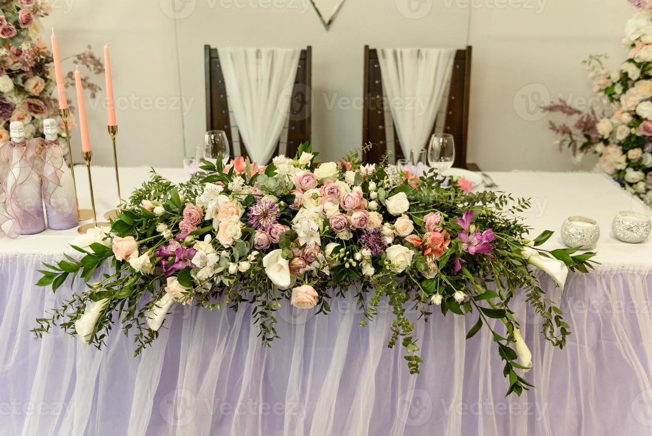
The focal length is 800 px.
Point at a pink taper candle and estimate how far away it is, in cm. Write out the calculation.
Location: (82, 114)
Edge pixels: (76, 68), (86, 151)
Span in the image = sqrt((86 - 76)^2 + (151 - 68)^2) = 84 px
Physical span: about 22.5 cm
Distance = focal length * physical span / span in the image = 800 * 22.5 / 84 = 214.3 cm
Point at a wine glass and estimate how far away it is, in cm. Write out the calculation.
Location: (441, 151)
Edge pixels: (440, 173), (442, 133)
Span in the image = sqrt((442 - 440)^2 + (173 - 133)^2) = 40 px
Physical span: about 12.9 cm
Distance = focal length * physical span / span in the image = 800 * 12.9 / 40 = 258.0 cm
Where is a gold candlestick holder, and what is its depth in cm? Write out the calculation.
Location: (79, 212)
Edge pixels: (62, 107), (83, 220)
Span in the image = sqrt((83 - 62)^2 + (220 - 107)^2) = 115 px
Physical span: about 34.2 cm
Distance = focal length * physical span / span in the image = 800 * 34.2 / 115 = 237.9 cm
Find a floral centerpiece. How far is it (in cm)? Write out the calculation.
Location: (315, 254)
Edge pixels: (49, 265), (593, 254)
Span in the image = sqrt((593 - 49)^2 + (265 - 254)^2) = 544 px
Physical span: about 136.4 cm
Distance = focal length * physical span / span in the image = 800 * 136.4 / 544 = 200.6 cm
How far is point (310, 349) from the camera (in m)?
2.171
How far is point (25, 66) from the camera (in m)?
3.404
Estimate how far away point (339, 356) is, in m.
2.139
